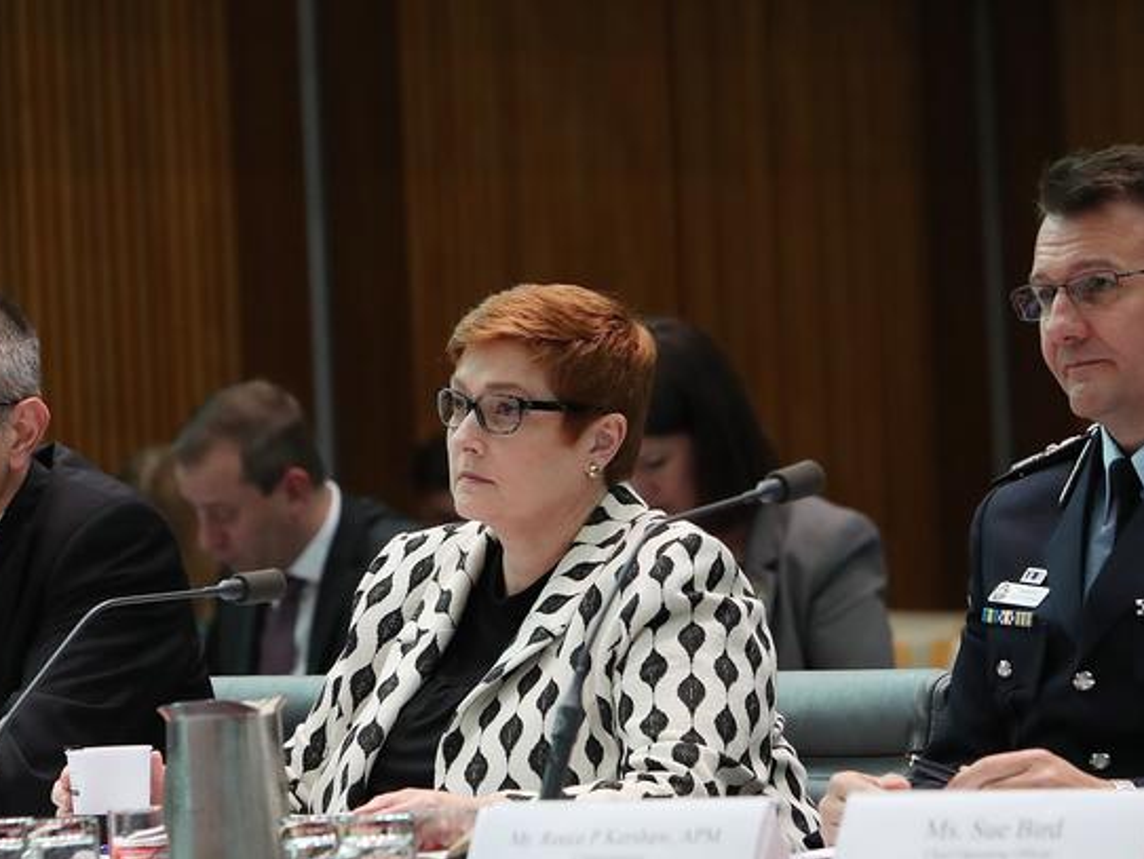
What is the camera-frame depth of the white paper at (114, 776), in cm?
630.9
